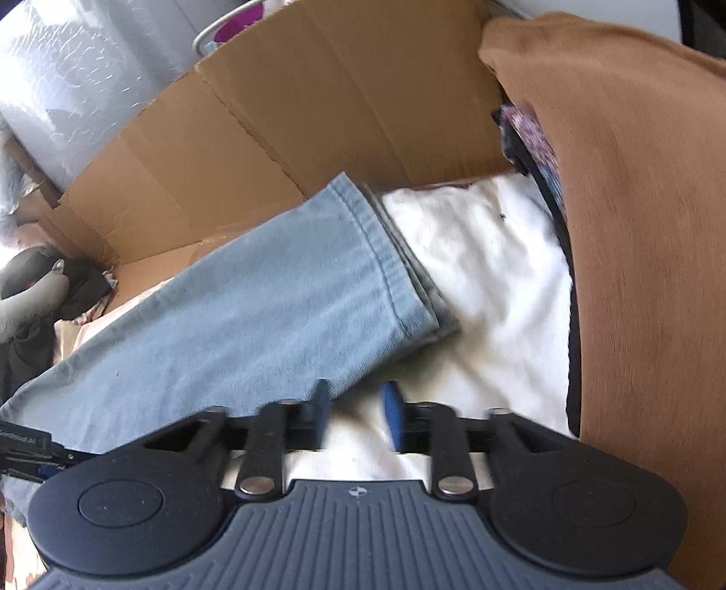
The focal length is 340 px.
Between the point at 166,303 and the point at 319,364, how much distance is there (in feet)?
0.764

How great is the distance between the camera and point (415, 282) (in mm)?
232

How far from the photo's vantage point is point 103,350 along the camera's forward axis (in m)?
0.364

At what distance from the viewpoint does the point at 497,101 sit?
8.64 inches

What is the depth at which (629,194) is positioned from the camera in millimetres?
86

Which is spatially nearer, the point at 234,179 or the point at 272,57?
the point at 272,57

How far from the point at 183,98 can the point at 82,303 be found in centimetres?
50.6

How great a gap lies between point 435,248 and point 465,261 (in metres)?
0.025

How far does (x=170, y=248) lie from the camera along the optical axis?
20.45 inches

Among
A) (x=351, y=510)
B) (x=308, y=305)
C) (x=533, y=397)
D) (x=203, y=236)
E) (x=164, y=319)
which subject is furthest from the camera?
(x=203, y=236)

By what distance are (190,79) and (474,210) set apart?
30.1 centimetres

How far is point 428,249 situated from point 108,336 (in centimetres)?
41.8

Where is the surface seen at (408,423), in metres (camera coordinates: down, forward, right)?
(0.033, 0.096, 0.012)

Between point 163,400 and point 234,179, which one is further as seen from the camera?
point 234,179

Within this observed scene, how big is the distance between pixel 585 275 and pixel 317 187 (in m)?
0.311

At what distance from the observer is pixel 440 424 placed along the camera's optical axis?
87 millimetres

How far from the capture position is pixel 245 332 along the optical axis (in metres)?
0.289

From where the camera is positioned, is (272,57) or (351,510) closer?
(351,510)

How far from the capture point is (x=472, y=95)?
22.1 centimetres

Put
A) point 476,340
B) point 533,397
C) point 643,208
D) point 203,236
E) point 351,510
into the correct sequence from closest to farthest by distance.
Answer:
1. point 351,510
2. point 643,208
3. point 533,397
4. point 476,340
5. point 203,236

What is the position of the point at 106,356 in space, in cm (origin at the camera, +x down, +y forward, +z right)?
(5.9, 36.0, -35.3)

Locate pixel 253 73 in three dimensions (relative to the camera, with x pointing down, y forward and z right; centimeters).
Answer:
(-20.2, 22.4, -9.5)

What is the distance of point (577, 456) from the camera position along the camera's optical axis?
6.1 centimetres
